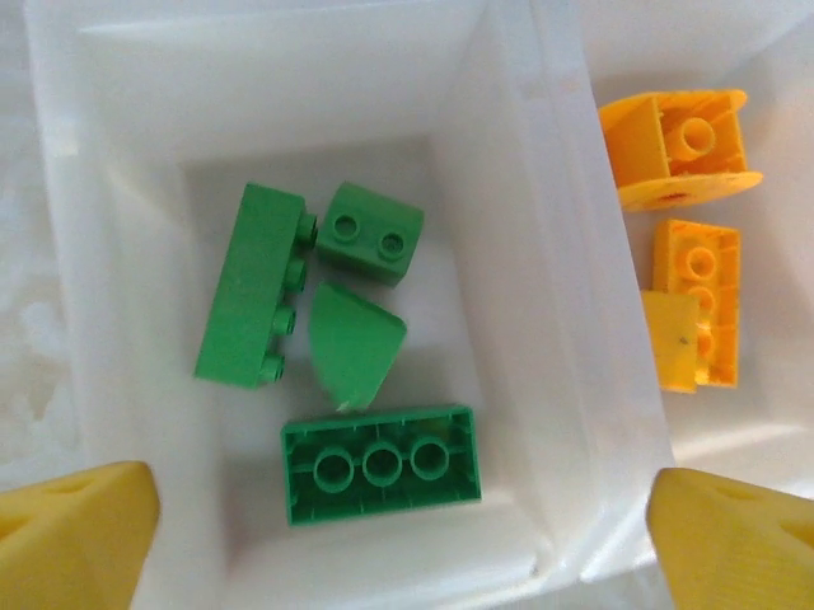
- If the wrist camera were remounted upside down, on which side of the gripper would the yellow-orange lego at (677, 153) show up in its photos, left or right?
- Left.
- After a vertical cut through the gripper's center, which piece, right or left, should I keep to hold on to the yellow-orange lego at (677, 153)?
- Right.
